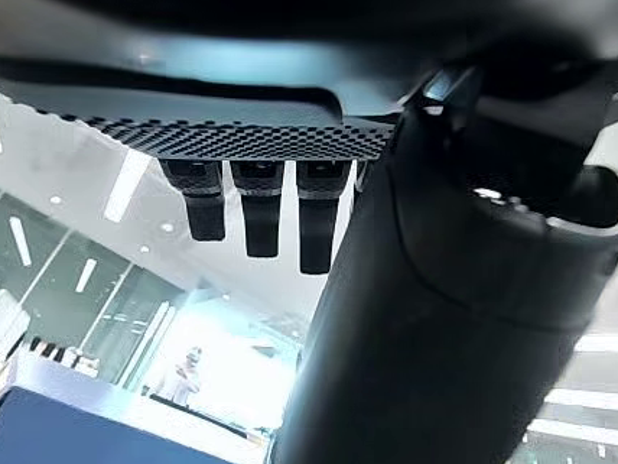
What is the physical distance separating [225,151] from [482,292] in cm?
5.9

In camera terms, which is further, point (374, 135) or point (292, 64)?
point (374, 135)

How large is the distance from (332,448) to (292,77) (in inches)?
2.35

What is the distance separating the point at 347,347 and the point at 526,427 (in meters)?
0.031

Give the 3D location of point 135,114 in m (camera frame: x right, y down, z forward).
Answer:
(-0.027, -0.018, 0.067)

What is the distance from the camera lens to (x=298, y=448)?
0.078 meters

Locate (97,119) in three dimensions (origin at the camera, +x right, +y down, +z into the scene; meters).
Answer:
(-0.034, -0.018, 0.069)

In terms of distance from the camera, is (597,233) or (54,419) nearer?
(597,233)

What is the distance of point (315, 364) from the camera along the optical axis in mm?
76

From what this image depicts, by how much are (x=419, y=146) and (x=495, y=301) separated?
0.024 metres

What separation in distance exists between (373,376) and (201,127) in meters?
0.051

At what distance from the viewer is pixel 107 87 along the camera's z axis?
5.9 centimetres

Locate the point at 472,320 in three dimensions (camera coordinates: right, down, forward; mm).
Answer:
(23, 13, 63)

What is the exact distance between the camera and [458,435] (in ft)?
0.231

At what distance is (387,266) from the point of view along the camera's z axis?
0.212 feet

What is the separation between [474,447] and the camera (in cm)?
7.1

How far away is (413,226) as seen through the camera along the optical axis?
0.061 meters

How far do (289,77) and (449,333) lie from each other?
42 mm

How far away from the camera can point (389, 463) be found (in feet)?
0.240

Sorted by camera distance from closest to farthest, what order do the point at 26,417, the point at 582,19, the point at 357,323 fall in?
the point at 582,19, the point at 357,323, the point at 26,417

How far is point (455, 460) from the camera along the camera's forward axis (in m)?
0.072

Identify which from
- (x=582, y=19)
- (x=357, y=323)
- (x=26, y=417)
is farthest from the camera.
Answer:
(x=26, y=417)

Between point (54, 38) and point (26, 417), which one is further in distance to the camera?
point (26, 417)
